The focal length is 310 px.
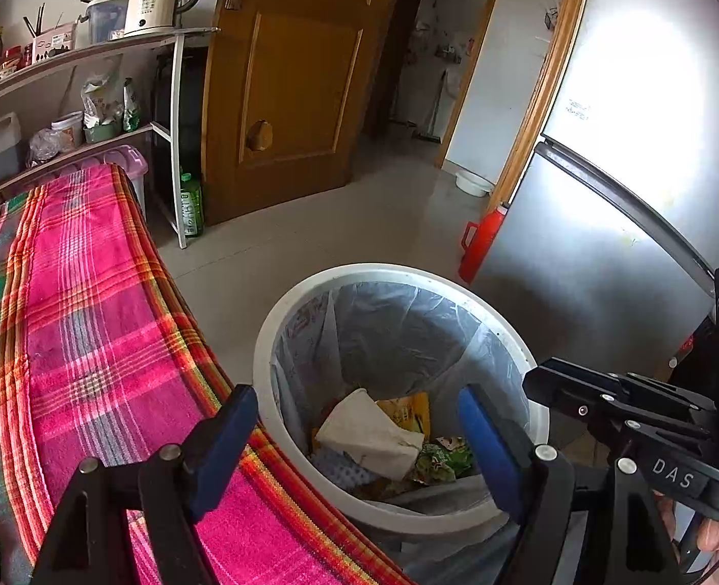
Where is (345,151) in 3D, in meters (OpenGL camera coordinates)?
(-0.065, 0.681, -1.412)

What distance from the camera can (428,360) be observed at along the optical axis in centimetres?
35.4

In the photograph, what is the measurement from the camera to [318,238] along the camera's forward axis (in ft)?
3.88

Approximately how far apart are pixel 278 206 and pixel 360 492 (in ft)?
4.08

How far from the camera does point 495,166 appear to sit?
6.684ft

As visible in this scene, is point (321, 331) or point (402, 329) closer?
point (321, 331)

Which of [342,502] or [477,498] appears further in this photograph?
[477,498]

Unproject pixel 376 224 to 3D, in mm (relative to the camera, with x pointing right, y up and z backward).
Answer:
(77, 301, -1373)

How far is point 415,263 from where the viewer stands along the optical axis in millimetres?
1218

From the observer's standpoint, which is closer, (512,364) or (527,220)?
(512,364)

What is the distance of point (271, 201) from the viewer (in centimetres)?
125.4

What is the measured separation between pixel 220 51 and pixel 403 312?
95.6cm

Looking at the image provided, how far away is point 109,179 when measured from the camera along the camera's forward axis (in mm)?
262

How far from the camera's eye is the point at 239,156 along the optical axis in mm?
999

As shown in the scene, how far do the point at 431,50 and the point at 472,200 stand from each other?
2001 millimetres

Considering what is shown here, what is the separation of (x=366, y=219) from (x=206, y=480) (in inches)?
54.46

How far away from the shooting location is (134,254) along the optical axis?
185mm

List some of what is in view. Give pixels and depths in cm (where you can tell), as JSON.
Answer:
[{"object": "grey fridge", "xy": [616, 208], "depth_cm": 39.5}, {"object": "crumpled white bag", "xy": [368, 435], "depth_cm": 24.6}, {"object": "shelf", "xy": [71, 59]}, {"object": "green snack wrapper", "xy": [442, 463]}, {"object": "counter", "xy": [84, 321]}, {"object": "white trash bin", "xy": [279, 321], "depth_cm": 22.6}]
